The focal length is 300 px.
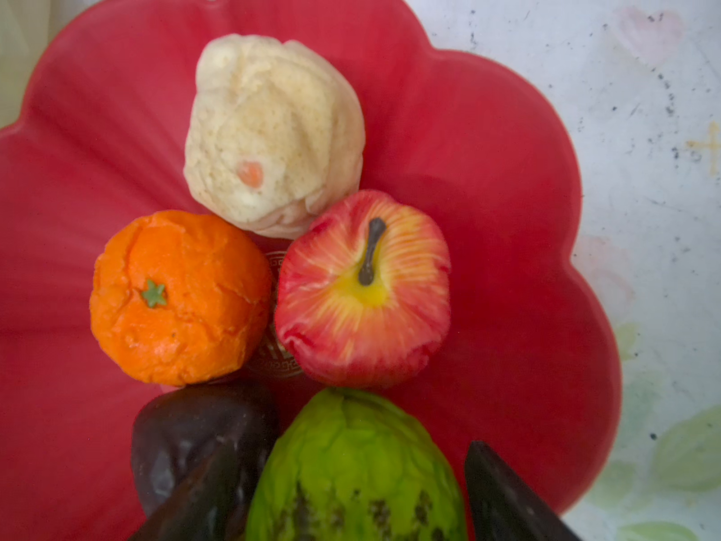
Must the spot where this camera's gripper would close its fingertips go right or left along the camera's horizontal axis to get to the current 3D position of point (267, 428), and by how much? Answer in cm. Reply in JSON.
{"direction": "left", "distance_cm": 3.0}

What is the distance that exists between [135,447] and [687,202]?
0.27 metres

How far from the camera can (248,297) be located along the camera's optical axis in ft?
0.38

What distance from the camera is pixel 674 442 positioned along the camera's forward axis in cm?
14.5

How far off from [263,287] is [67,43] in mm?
118

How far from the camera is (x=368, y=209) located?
3.75 inches

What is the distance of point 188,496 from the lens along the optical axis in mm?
66

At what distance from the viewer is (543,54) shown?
174 millimetres

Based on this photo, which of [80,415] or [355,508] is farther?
[80,415]

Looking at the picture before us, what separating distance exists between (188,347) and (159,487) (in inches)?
1.59

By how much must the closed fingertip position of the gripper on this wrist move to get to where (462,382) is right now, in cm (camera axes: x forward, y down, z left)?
(4.2, -0.8, -4.9)

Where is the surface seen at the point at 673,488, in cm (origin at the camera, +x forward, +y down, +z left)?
(14.2, 9.5, -14.7)

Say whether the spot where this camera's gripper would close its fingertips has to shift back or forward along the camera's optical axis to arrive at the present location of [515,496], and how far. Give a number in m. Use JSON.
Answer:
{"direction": "back", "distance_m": 0.025}

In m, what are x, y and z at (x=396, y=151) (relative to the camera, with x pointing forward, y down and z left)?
(0.148, -0.053, -0.017)

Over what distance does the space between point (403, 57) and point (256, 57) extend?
6.1 centimetres

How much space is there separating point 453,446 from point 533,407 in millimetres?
35

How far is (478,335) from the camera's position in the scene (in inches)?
5.32

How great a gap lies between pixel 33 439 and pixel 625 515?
26.4 cm

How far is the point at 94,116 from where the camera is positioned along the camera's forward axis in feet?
0.43

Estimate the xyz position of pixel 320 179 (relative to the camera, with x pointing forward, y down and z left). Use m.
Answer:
(0.092, -0.025, 0.012)

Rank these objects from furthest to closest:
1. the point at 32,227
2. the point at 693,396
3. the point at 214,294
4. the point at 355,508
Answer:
the point at 693,396
the point at 32,227
the point at 214,294
the point at 355,508

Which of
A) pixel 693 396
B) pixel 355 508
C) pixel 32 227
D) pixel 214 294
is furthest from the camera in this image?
pixel 693 396

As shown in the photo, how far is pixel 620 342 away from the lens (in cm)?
15.2

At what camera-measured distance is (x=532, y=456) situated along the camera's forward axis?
0.11 meters

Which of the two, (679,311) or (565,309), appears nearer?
(565,309)

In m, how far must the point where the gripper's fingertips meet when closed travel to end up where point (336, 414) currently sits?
0.01

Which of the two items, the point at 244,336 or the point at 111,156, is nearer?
the point at 244,336
